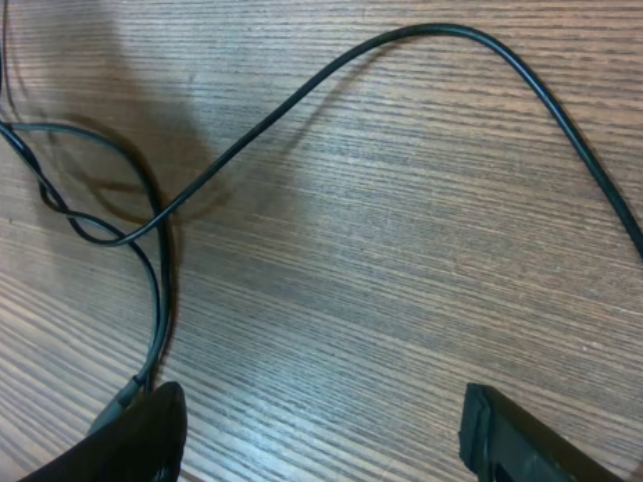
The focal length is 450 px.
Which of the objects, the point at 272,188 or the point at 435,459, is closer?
the point at 435,459

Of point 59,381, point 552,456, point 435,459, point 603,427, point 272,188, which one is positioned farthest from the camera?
point 59,381

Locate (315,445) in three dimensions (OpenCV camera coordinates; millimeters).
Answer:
(-2, 86, 189)

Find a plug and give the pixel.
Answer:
(127,395)

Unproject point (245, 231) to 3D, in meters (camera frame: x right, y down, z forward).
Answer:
(-0.034, -0.004, 0.204)

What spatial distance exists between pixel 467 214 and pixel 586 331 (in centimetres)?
5.4

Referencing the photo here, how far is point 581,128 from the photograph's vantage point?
0.143 metres

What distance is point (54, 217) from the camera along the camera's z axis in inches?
10.52

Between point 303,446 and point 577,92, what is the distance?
0.170 m

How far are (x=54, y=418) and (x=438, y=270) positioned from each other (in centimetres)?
24.8

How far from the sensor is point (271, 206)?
7.76 inches

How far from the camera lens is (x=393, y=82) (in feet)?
0.562

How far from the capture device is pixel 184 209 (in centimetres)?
22.0

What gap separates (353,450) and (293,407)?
0.101 ft

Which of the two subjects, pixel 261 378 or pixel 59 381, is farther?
pixel 59 381

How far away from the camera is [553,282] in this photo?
0.147 meters

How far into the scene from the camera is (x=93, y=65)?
0.249m

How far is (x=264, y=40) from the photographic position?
19.8 centimetres
